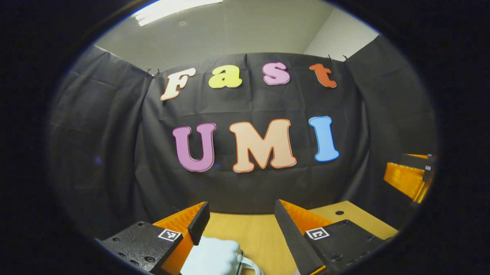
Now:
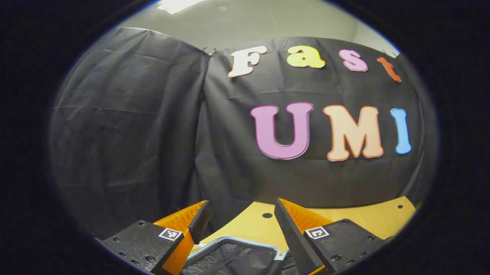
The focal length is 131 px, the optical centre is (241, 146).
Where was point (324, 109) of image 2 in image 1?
[230, 127]
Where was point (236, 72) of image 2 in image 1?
[166, 96]
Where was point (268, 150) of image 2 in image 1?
[186, 164]
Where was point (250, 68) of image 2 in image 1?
[177, 92]
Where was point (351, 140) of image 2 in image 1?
[255, 153]
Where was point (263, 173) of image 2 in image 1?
[184, 184]
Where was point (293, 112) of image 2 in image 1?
[201, 132]
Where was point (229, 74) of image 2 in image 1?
[161, 97]
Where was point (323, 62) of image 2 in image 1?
[240, 81]
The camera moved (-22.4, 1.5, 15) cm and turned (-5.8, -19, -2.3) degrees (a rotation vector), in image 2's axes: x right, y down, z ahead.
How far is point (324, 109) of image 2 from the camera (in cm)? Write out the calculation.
Same point in image 1: (230, 127)
Lens distortion: too large to triangulate
Estimated depth ≈ 52.7 cm
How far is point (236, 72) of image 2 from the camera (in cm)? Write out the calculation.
Same point in image 1: (166, 96)
Lens distortion: too large to triangulate
Estimated depth ≈ 76.4 cm
